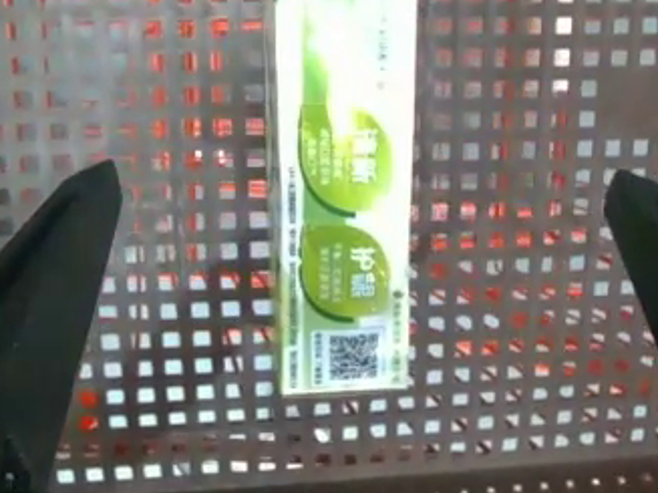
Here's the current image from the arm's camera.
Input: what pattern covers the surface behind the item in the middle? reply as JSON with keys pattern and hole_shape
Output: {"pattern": "grid of holes", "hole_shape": "square"}
Input: What's farther from the viewpoint: pixel <494, 186> or the box @ <341, 147>?
Output: That would be pixel <494, 186>.
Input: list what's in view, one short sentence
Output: A green and white box with a QR code, a perforated surface, and two black gripper fingers.
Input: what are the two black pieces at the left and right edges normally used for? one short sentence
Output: They are gripper fingers, used to grasp and hold objects.
